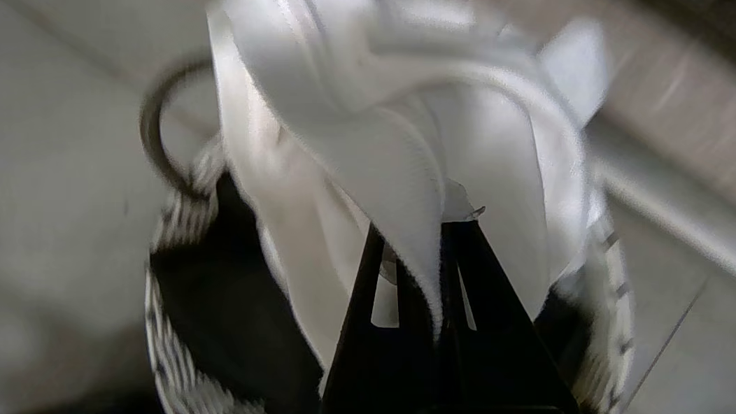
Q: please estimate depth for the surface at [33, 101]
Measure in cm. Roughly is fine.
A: 67 centimeters
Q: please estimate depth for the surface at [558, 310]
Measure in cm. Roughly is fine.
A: 37 centimeters
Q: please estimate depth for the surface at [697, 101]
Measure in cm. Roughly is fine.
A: 40 centimeters
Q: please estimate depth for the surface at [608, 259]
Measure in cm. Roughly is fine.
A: 34 centimeters
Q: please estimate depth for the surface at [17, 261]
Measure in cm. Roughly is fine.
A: 69 centimeters
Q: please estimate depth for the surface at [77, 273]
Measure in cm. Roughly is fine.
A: 68 centimeters
